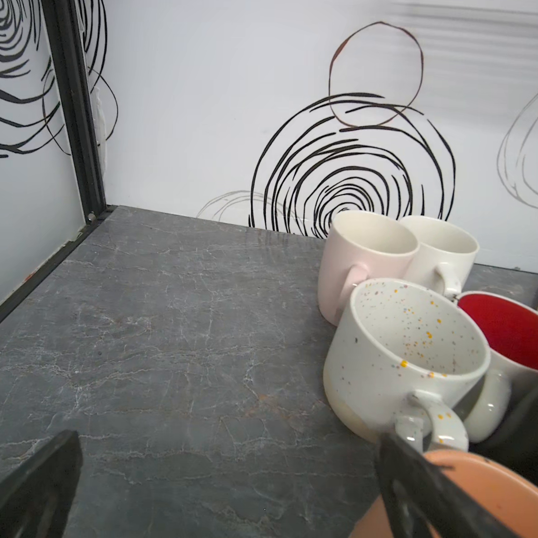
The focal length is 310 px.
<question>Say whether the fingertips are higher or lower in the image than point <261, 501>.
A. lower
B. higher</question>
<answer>B</answer>
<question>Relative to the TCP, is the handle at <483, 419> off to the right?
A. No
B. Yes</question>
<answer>B</answer>
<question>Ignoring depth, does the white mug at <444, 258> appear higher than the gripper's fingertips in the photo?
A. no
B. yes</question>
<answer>B</answer>
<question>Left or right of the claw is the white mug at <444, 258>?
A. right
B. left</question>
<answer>A</answer>
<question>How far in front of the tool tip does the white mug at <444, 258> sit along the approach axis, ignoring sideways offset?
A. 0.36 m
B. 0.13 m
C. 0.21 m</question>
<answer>C</answer>
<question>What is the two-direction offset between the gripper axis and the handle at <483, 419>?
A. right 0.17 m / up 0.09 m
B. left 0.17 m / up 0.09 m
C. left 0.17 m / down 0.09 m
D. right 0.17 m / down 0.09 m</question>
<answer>D</answer>
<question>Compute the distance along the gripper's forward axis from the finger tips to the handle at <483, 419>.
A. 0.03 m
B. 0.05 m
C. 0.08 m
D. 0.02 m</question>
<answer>C</answer>
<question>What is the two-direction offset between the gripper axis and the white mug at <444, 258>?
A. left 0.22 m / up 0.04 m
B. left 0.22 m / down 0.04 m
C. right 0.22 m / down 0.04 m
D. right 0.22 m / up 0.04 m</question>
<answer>C</answer>
